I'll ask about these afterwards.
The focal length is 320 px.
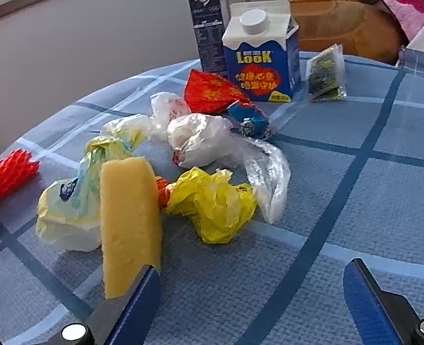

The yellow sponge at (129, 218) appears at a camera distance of 17 cm.
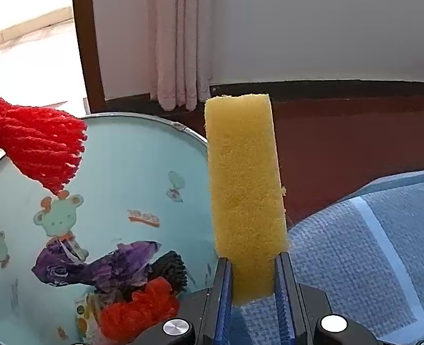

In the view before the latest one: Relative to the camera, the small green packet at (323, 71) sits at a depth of 35 cm.
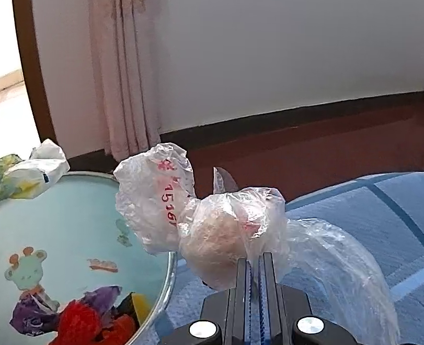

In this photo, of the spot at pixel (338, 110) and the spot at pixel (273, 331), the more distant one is the spot at pixel (338, 110).
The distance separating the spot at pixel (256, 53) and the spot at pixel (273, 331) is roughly 135 cm.
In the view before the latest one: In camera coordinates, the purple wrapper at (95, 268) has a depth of 32 cm.
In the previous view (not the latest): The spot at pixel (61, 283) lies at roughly 30 cm from the camera.
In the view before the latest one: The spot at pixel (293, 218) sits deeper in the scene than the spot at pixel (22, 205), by 72 cm.
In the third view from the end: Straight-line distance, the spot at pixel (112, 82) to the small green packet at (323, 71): 155 cm.
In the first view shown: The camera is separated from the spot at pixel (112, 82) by 170 cm.
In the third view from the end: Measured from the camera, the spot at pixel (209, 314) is 15 cm away.
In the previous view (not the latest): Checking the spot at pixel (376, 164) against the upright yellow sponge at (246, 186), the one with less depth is the upright yellow sponge at (246, 186).
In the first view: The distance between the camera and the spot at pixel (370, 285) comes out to 9 cm.
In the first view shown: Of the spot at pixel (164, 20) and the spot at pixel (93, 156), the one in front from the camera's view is the spot at pixel (93, 156).
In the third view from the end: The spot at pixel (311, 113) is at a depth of 31 cm.
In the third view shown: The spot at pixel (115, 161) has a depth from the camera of 125 cm.
